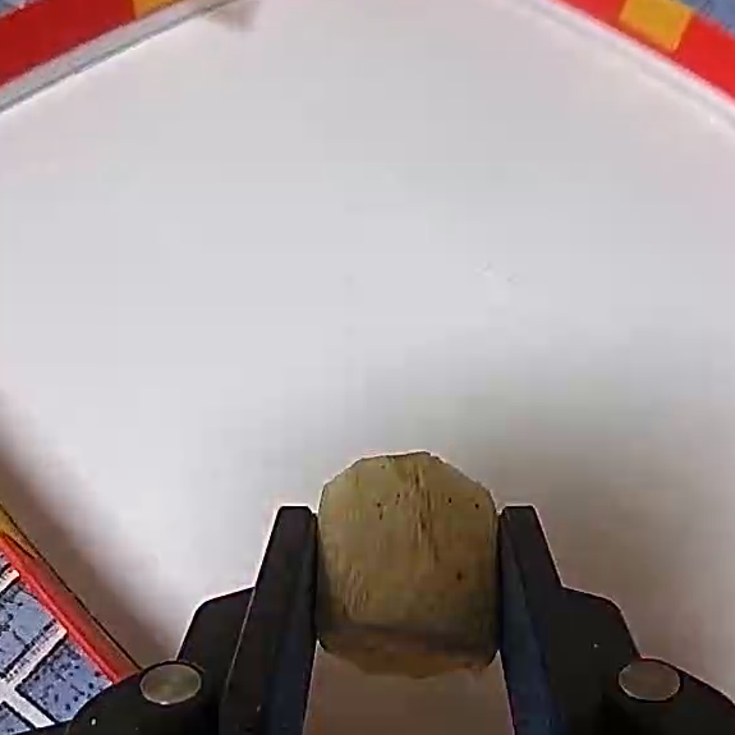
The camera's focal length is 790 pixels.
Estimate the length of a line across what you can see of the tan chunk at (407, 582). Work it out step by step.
Actual span ~ 3.3 cm
Opposite edges: (407, 453), (407, 678)
Span in pixels = 678 - 453 = 225 px
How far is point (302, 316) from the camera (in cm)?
17.9
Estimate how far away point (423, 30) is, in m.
0.261
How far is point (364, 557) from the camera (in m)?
0.106
